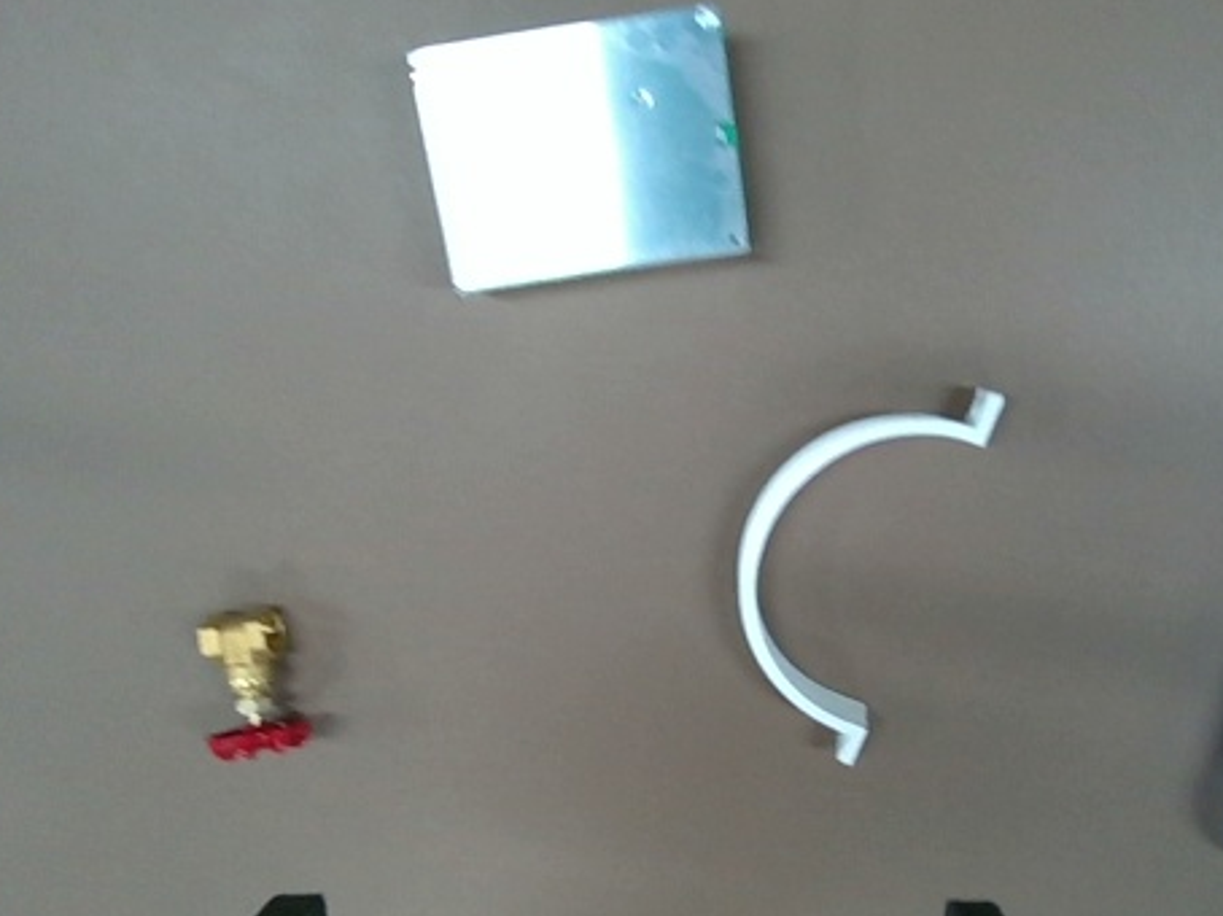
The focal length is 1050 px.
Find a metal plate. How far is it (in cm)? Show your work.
Location: (580, 144)
Edge pixels: (432, 170), (736, 128)
Size in the image = sqrt((736 - 432)^2 + (170 - 128)^2) = 307 px
True size ≈ 13.1 cm
Depth = focal length * true size / size in the image = 1050 * 13.1 / 307 = 44.8 cm
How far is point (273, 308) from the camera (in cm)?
50.0
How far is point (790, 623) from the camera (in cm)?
54.0
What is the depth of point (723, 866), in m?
0.581
